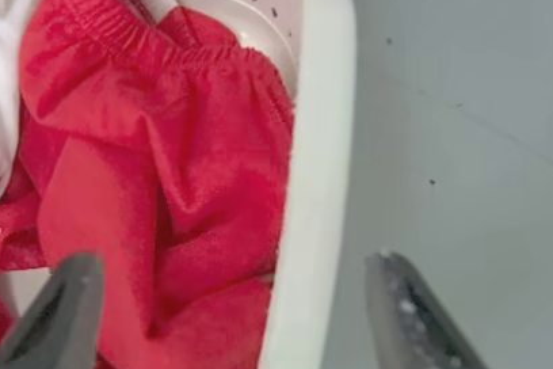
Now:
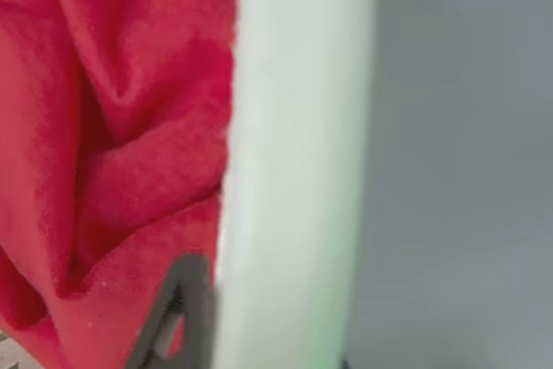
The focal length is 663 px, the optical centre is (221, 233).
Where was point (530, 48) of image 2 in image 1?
out of view
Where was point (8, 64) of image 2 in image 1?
moved
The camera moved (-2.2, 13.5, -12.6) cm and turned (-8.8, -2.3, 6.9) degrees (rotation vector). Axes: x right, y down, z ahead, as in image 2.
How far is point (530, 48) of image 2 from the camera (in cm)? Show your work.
In image 1: out of view, so can't triangulate
Depth ~ 40.1 cm
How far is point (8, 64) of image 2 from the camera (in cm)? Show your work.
In image 1: it moved, so can't triangulate
Depth ~ 17.4 cm
